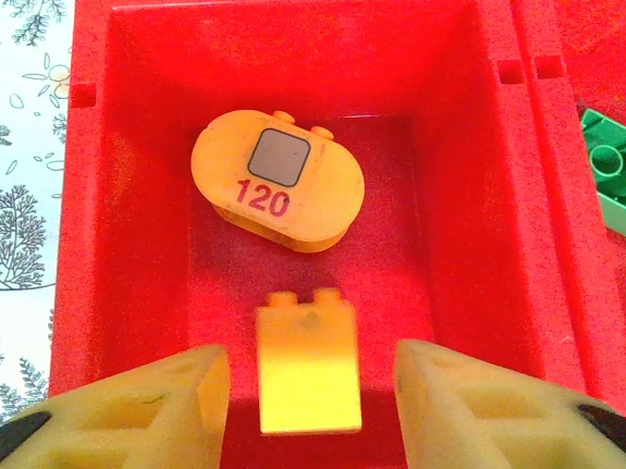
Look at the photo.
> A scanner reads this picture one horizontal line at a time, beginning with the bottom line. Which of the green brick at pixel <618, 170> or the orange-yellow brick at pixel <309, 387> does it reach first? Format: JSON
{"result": "the orange-yellow brick"}
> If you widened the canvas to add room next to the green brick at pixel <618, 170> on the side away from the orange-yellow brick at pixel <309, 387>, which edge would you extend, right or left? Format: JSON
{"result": "right"}
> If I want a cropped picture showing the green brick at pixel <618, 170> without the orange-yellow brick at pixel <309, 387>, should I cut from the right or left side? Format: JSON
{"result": "left"}
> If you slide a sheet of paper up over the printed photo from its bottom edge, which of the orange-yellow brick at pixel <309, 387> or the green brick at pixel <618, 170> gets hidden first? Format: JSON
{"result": "the orange-yellow brick"}
